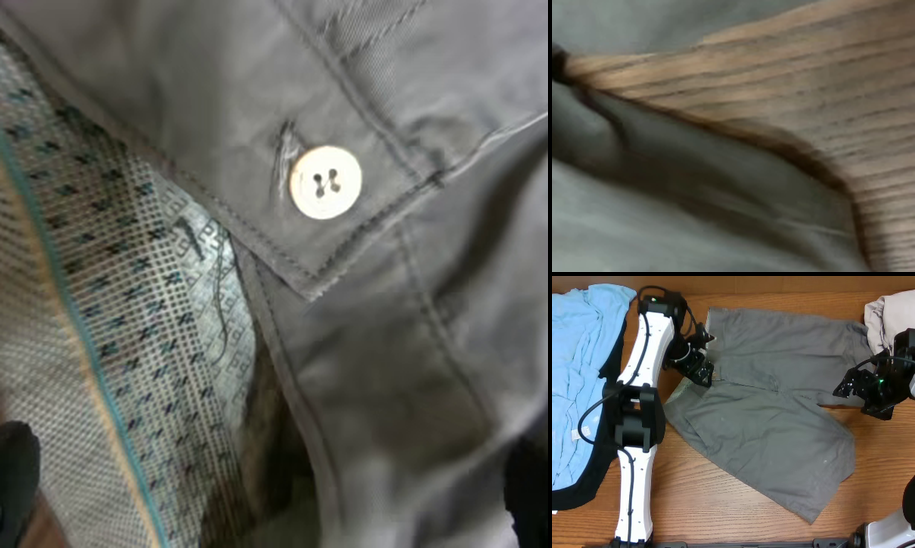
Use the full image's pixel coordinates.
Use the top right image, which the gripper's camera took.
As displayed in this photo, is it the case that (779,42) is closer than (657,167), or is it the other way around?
(779,42)

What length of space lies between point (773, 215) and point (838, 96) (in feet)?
0.157

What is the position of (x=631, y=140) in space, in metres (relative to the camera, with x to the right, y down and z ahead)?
(-0.038, 0.002, 0.203)

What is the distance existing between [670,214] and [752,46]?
2.65 inches

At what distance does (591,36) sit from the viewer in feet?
0.621

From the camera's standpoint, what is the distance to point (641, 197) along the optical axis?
7.96 inches

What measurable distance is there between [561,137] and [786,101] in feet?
0.280

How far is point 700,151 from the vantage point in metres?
0.200

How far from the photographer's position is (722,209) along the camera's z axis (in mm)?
204

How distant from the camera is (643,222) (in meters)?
0.206

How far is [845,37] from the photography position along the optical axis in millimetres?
179

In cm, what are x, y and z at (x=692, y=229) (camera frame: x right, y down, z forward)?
(-1.6, 3.4, 20.3)

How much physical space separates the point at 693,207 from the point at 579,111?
0.056 m

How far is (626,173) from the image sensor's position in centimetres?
20.3

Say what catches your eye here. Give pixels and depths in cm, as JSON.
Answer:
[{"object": "grey cloth", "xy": [561, 266], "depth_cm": 22.9}, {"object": "shorts", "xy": [730, 231], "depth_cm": 20.3}]

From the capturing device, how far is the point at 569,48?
193 millimetres
